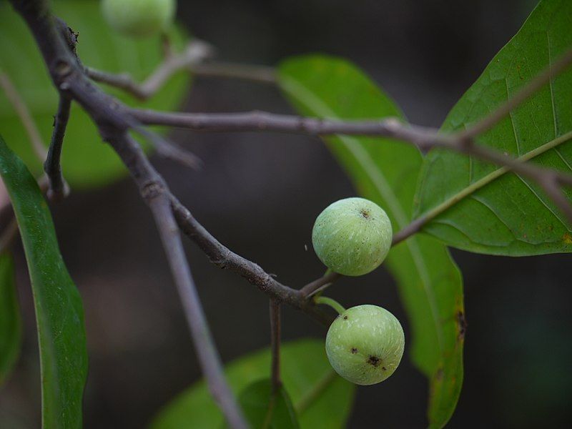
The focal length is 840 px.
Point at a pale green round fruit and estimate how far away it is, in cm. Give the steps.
Position in the image: (352, 236)
Opposite edges: (314, 249), (390, 222)
Span in the image = sqrt((390 - 314)**2 + (249 - 222)**2) = 81 px
True span ~ 1.5 cm
Distance from the camera = focal length * true span / span in the image = 840 * 1.5 / 81 = 15.6 cm
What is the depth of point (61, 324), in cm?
15.0
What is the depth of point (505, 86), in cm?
16.1
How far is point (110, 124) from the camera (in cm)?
15.1
